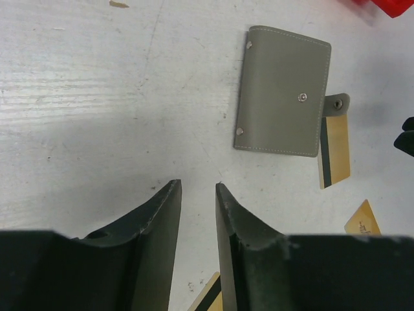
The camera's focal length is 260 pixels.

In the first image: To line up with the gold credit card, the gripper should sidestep right.
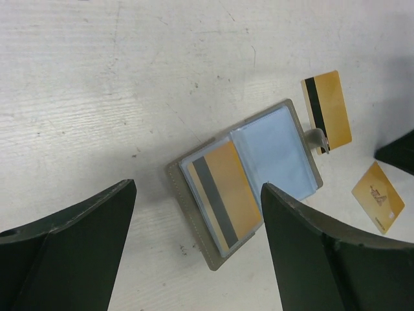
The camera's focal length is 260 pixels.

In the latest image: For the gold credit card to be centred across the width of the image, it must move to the left.
